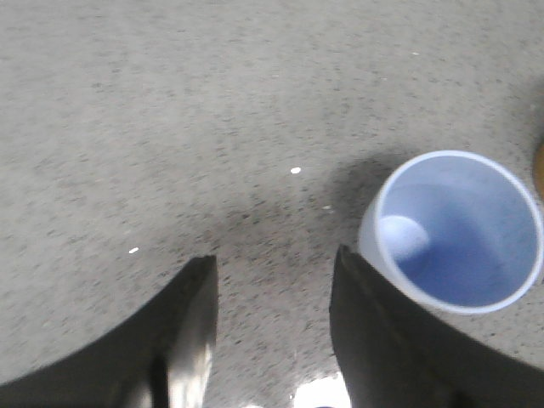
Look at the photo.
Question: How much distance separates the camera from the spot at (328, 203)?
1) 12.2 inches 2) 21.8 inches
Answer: 1

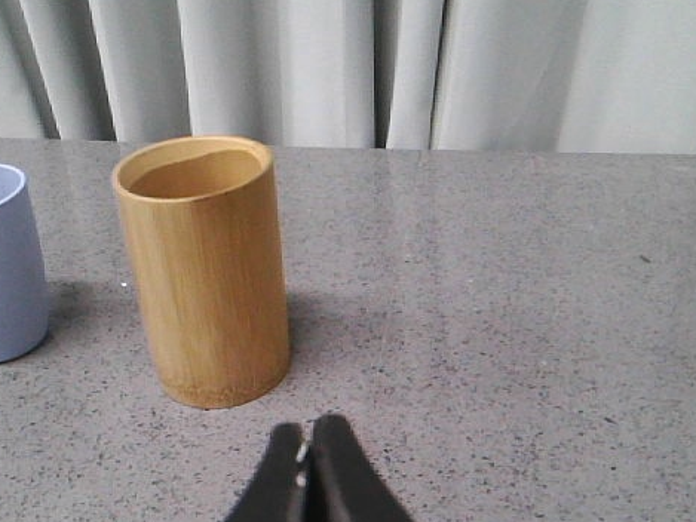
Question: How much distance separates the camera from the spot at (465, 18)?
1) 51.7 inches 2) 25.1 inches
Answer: 2

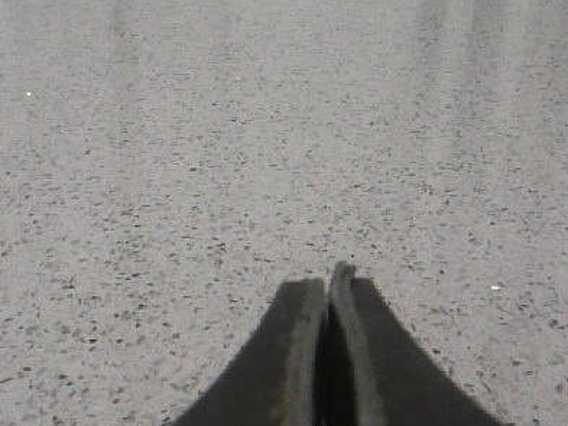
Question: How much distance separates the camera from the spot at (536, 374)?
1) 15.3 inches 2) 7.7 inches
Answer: 2

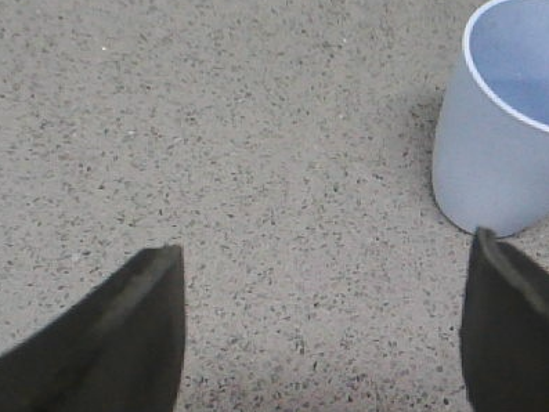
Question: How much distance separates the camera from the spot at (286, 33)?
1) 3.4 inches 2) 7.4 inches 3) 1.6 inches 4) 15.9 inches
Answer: 4

